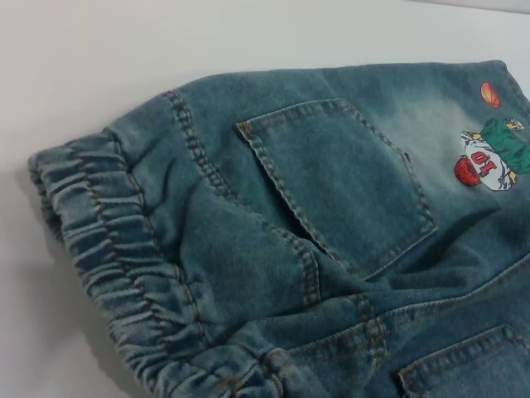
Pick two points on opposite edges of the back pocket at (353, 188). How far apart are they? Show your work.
Physical size ~ 12.5 cm
Opposite edges: (295, 105), (400, 256)
Size in pixels = sqrt((400 - 295)**2 + (256 - 105)**2) = 184 px
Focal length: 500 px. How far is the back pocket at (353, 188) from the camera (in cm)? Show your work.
Distance from the camera = focal length * physical size / size in pixels = 500 * 12.5 / 184 = 34.0 cm
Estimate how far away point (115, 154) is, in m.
0.26
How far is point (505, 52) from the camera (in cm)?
58.6
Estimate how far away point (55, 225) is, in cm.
24.6
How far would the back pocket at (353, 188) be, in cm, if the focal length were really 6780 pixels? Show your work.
Distance from the camera = focal length * physical size / size in pixels = 6780 * 12.5 / 184 = 460.6 cm
